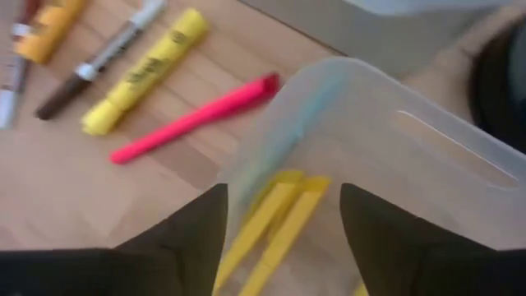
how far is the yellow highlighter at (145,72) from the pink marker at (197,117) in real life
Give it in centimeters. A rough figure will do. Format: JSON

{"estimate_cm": 5}

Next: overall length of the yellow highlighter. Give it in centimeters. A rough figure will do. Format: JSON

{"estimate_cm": 12}

